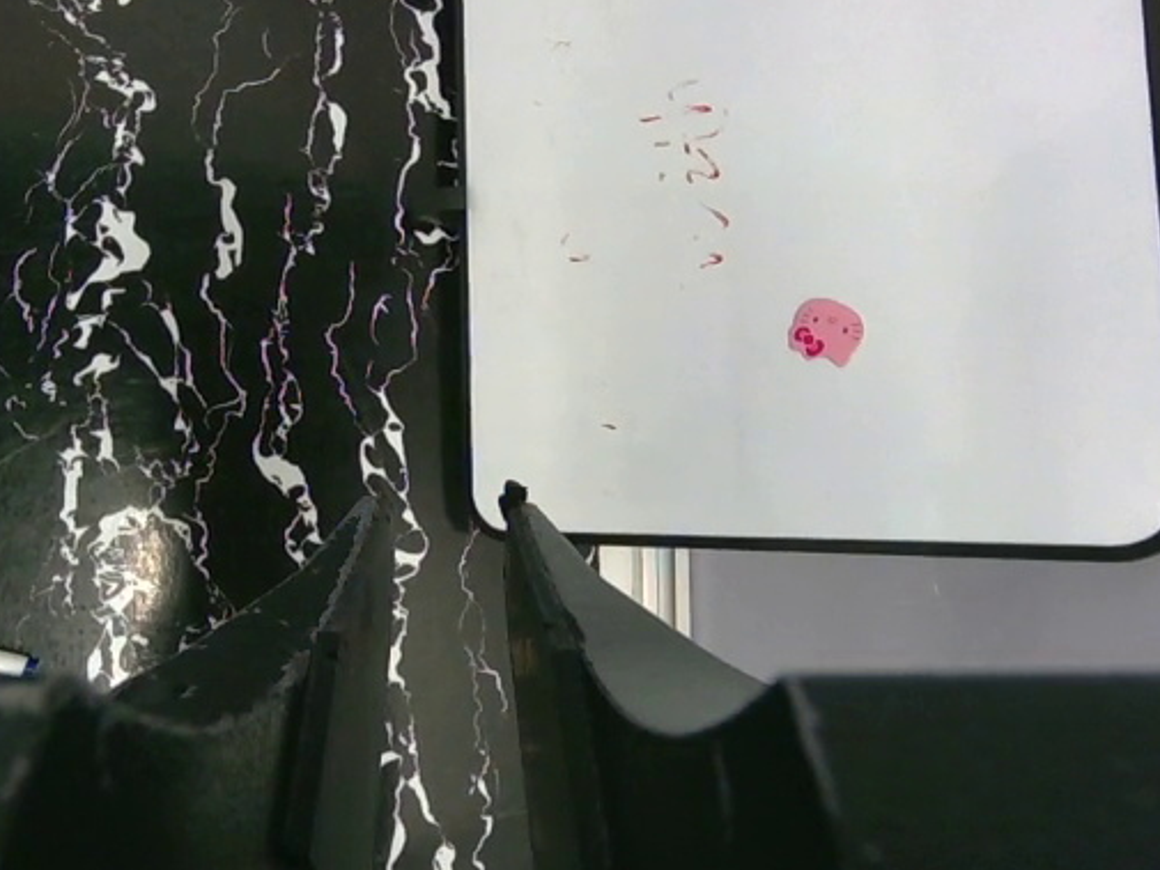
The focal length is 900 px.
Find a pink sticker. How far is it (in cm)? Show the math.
Location: (825, 333)
Endpoints: (792, 320), (860, 342)
Size in the image = sqrt((860 - 792)**2 + (342 - 320)**2) = 71 px
Real size ~ 2.8 cm
Distance from the camera = focal length * real size / size in the image = 900 * 2.8 / 71 = 35.5 cm
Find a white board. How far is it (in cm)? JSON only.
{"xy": [816, 118], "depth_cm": 37.1}
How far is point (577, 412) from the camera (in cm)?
43.2
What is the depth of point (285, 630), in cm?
9.2
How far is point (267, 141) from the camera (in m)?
0.476
